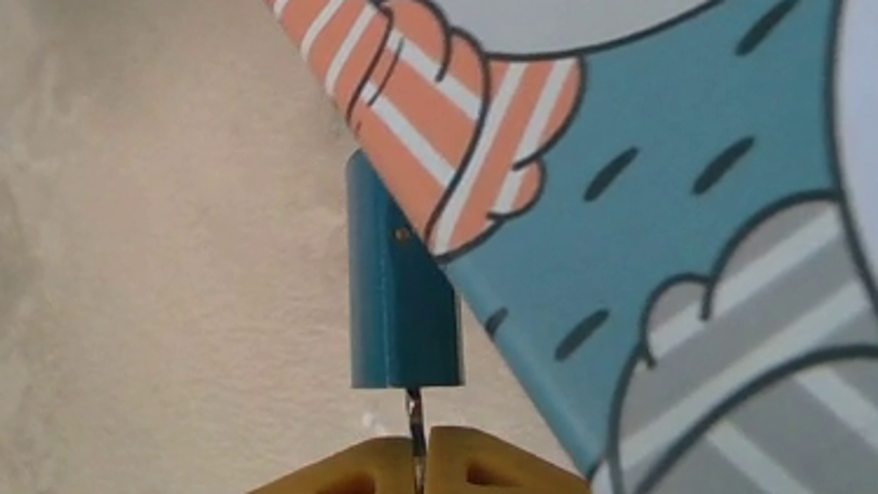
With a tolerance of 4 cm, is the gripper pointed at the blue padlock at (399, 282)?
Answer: yes
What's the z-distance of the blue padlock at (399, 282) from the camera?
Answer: Close to 8.7 cm.
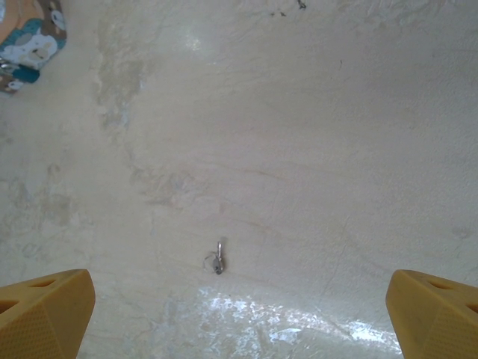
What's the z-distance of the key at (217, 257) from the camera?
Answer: Close to 26.8 cm.
